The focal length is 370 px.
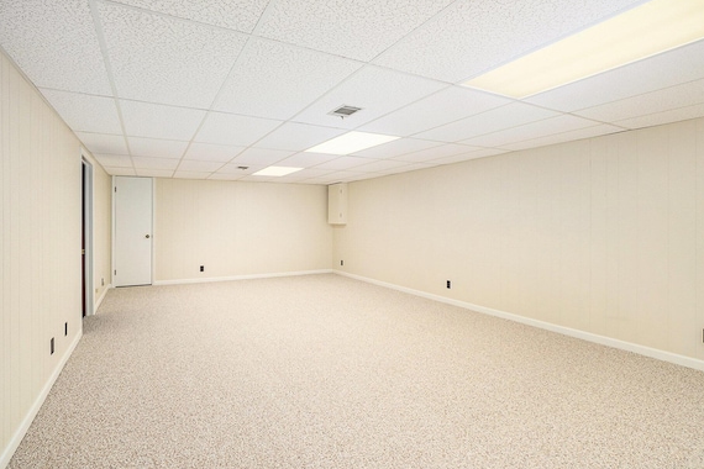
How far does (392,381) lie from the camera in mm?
2998

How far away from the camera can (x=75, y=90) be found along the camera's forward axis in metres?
2.43

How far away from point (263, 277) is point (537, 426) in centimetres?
642

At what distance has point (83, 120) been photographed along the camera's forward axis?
313 centimetres

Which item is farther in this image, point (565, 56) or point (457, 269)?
point (457, 269)

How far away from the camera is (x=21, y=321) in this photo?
221cm

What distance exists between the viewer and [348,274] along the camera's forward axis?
27.1 ft

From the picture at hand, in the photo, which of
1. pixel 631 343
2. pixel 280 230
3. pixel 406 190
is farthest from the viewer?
pixel 280 230

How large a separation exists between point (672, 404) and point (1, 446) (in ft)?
13.4

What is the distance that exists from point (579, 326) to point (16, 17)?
507 cm

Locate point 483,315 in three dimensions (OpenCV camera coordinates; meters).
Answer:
(1.77, 1.08, 5.07)

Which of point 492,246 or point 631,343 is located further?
point 492,246

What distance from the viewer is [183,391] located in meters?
2.79

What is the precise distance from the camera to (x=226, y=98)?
2.59 meters

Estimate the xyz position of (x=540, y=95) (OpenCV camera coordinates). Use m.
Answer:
(1.31, -0.97, 2.59)

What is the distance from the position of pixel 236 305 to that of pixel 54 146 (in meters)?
3.22

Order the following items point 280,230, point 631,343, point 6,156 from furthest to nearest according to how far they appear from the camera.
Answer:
point 280,230 > point 631,343 > point 6,156

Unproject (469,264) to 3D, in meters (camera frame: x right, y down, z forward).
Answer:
(1.68, 0.43, 5.38)

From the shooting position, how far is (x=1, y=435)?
6.21 ft

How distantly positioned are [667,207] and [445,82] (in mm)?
2649

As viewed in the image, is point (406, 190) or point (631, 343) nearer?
point (631, 343)

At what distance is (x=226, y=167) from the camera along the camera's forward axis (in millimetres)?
5768

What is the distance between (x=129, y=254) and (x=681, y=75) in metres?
7.82
